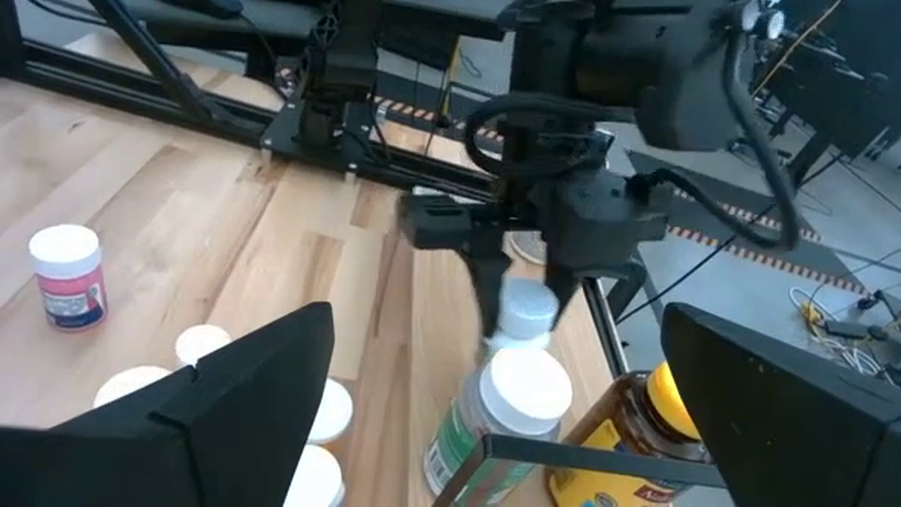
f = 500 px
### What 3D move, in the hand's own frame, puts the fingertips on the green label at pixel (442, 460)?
0.8 inches left / 7.3 inches down / 5.7 inches forward

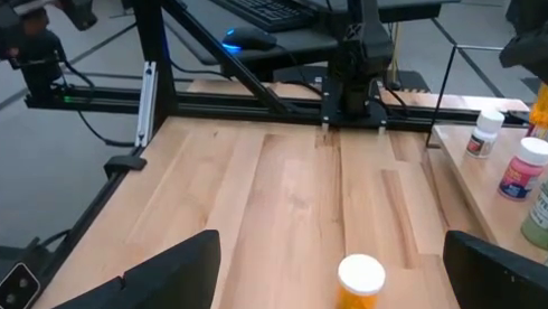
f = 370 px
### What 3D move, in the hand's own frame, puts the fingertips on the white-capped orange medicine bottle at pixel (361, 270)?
1.8 inches right / 5.9 inches down / 8.1 inches forward

